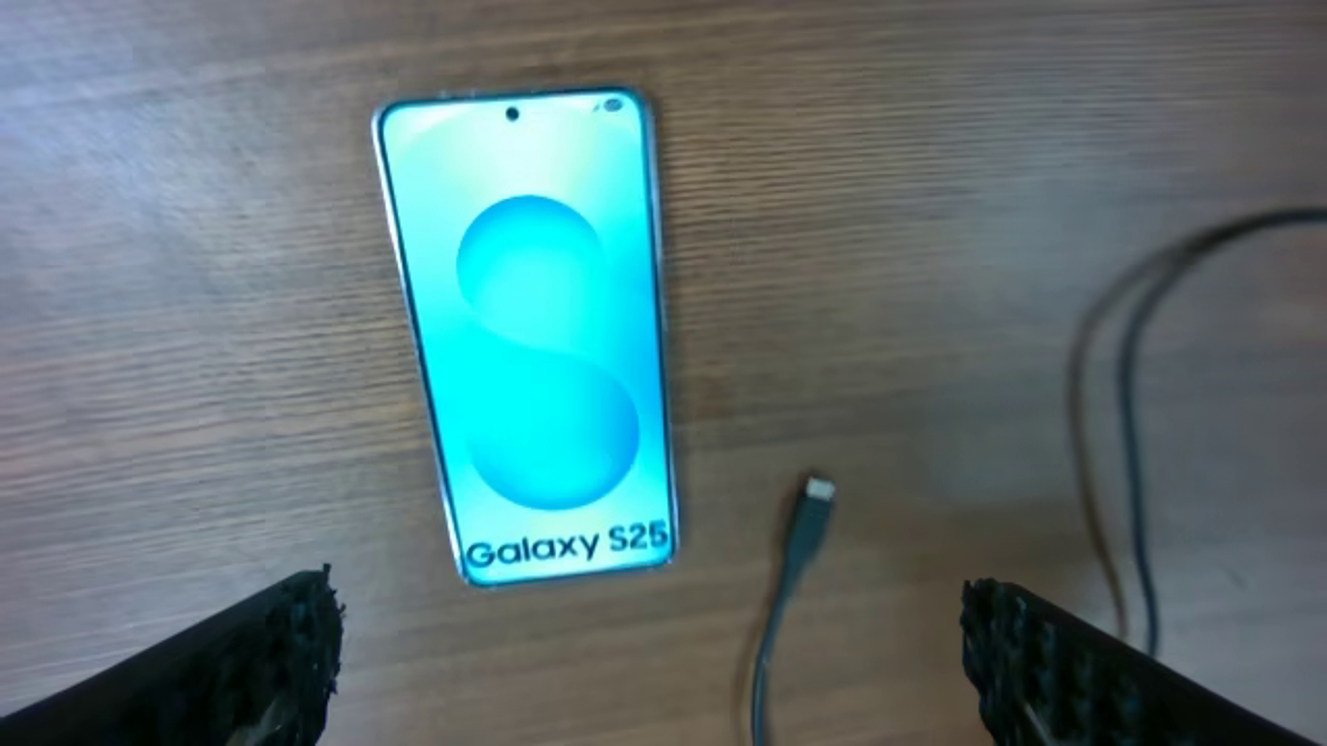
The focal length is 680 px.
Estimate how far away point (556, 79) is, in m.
0.178
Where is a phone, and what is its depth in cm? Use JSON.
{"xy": [519, 173], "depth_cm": 17.6}
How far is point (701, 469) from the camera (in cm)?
22.1
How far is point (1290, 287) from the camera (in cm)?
23.2
